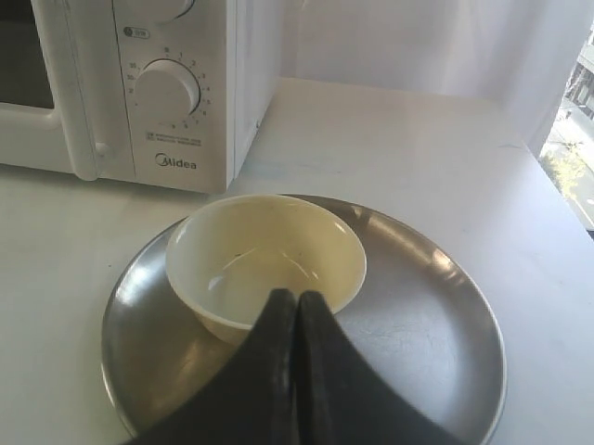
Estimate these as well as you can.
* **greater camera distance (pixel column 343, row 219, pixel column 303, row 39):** pixel column 303, row 39
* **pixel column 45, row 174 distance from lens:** 45 cm
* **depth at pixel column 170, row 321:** 31 cm
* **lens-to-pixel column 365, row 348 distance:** 31 cm
